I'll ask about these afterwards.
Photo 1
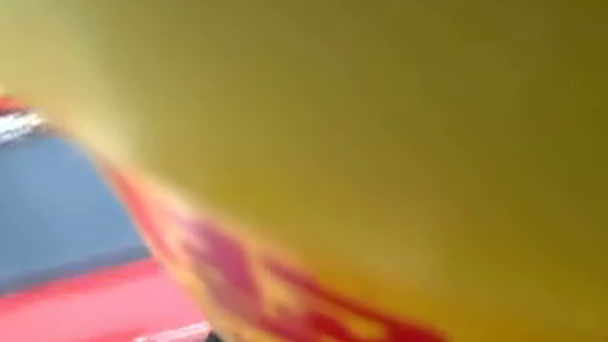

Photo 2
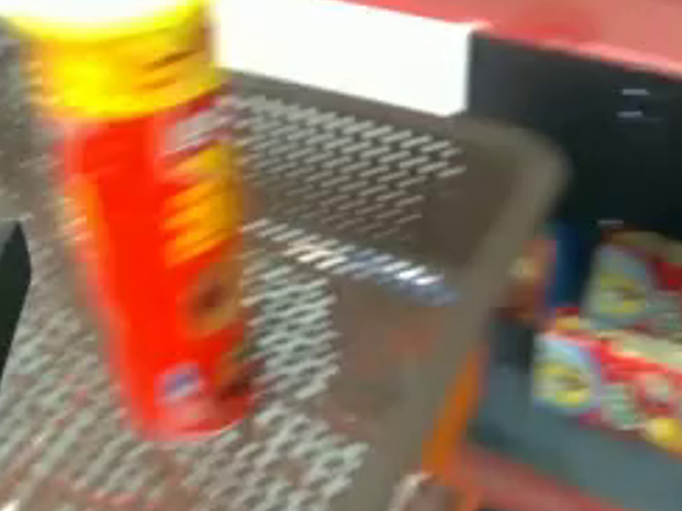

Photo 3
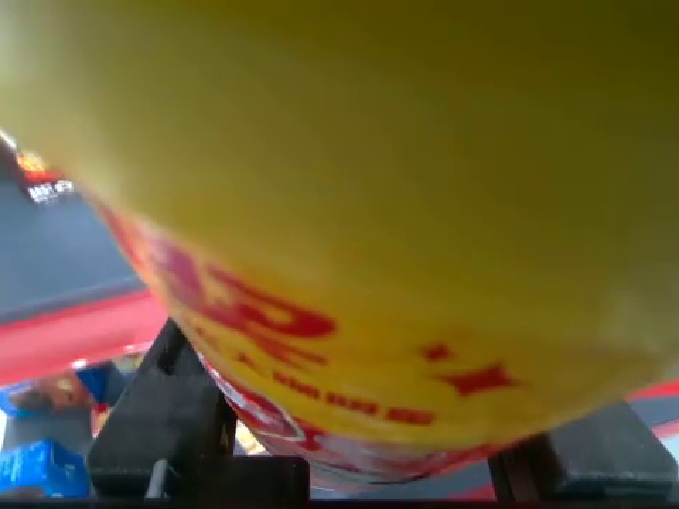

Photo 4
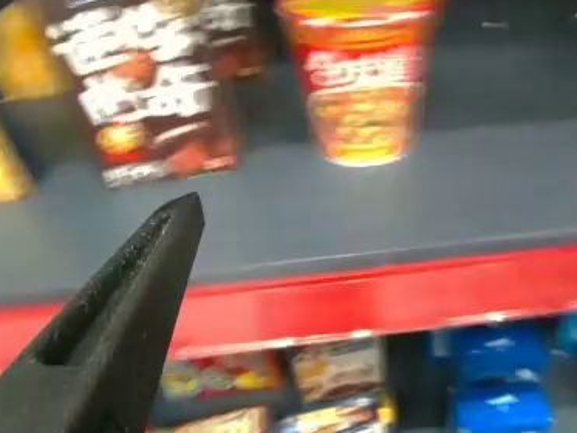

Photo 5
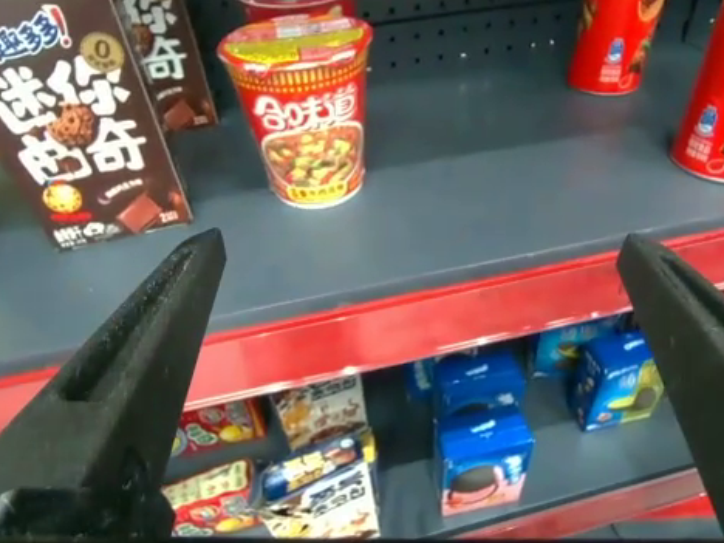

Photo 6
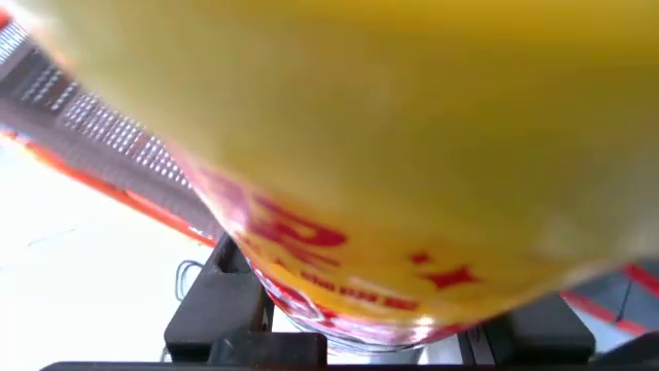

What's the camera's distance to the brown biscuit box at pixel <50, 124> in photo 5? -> 28.4cm.
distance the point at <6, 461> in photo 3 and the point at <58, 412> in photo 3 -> 8.9cm.
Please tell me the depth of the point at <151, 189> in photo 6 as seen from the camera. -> 44.1cm.
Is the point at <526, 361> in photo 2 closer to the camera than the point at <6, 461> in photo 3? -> Nope.
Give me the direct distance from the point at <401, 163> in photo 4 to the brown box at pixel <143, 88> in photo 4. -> 17.2cm.
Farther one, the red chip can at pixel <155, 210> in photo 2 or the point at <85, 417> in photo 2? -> The point at <85, 417> in photo 2.
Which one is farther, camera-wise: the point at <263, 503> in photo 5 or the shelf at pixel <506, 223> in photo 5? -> The point at <263, 503> in photo 5.
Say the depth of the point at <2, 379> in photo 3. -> 27.2cm.
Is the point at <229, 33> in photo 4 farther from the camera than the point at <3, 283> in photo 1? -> Yep.
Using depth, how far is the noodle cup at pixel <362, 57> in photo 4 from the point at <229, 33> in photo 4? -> 18.6cm.
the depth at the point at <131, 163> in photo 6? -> 44.6cm.
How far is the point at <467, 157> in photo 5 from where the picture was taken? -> 39.8cm.
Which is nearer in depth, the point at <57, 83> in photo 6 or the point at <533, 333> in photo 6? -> The point at <533, 333> in photo 6.
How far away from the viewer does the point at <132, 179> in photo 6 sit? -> 44.4cm.
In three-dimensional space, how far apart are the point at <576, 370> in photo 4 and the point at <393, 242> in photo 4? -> 47.9cm.
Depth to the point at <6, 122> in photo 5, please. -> 27.8cm.
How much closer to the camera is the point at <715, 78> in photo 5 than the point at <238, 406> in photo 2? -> 9.3cm.
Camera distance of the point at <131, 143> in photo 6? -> 45.0cm.
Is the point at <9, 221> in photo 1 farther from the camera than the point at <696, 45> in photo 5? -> Nope.
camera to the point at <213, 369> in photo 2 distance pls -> 38.8cm.
